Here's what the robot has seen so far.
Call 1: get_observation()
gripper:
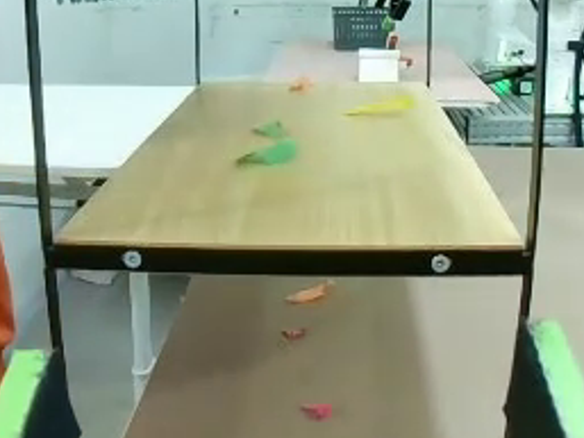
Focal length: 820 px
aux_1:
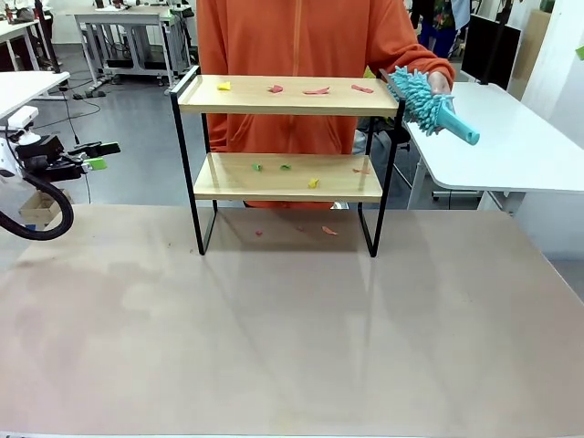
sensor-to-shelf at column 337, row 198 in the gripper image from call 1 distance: 38.8 cm
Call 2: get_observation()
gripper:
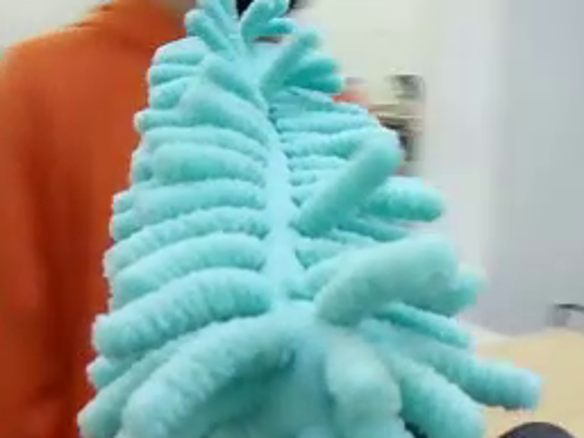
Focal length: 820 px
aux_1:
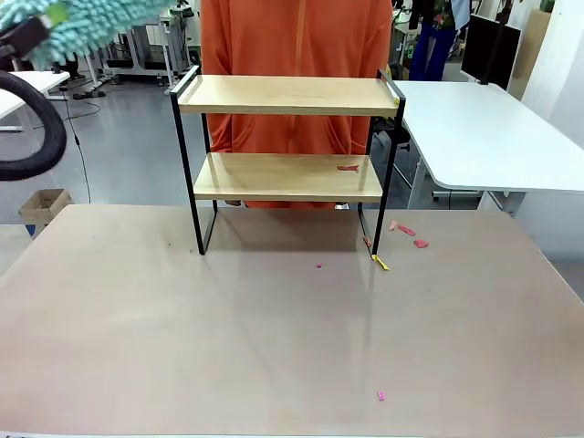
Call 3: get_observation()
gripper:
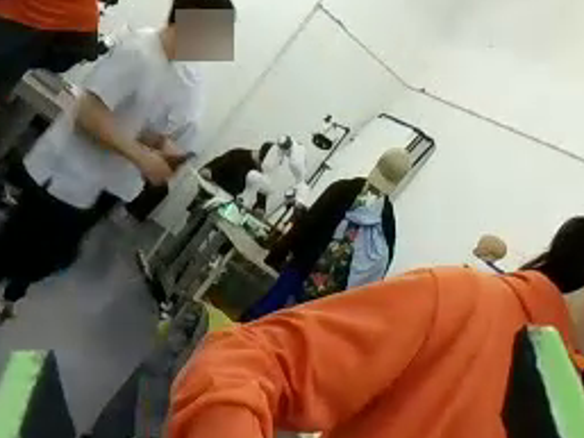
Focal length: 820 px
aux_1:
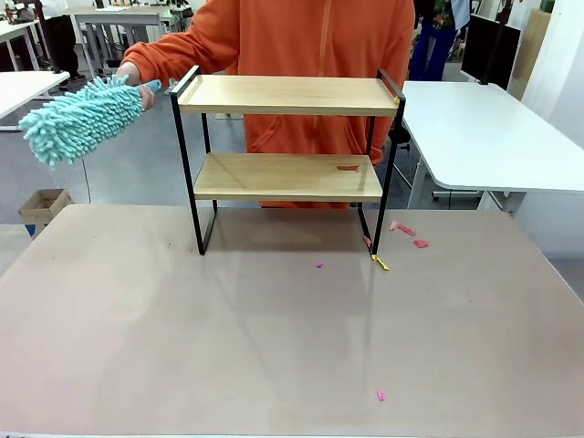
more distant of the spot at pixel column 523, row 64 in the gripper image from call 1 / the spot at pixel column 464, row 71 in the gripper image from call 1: the spot at pixel column 523, row 64 in the gripper image from call 1
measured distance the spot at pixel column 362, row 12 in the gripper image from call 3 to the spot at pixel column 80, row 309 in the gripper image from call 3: 375.6 cm
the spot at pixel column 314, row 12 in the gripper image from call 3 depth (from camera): 678.6 cm
